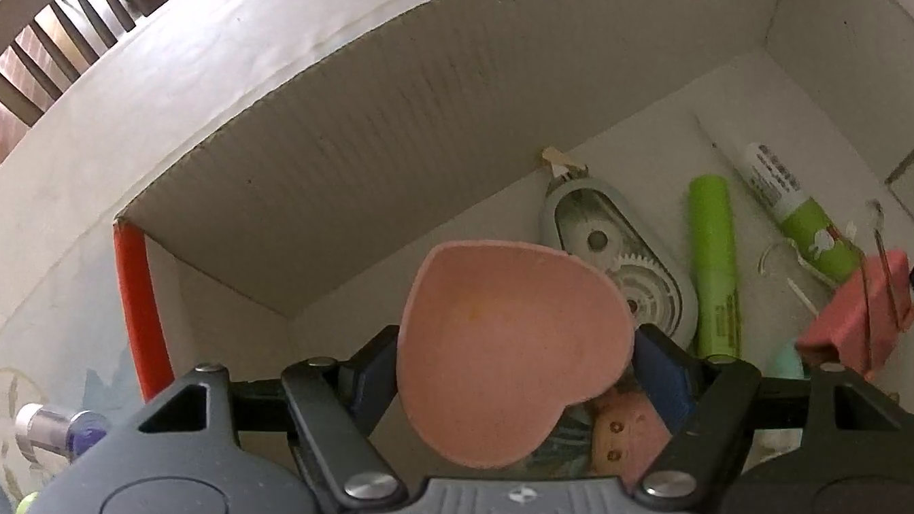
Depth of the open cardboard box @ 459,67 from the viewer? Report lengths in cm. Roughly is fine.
15 cm.

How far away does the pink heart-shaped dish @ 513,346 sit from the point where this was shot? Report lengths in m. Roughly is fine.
0.14 m.

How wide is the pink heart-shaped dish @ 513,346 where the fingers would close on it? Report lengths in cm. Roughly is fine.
6 cm.

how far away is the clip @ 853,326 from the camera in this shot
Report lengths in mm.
137 mm.

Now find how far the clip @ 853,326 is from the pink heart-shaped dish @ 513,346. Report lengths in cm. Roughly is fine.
11 cm.

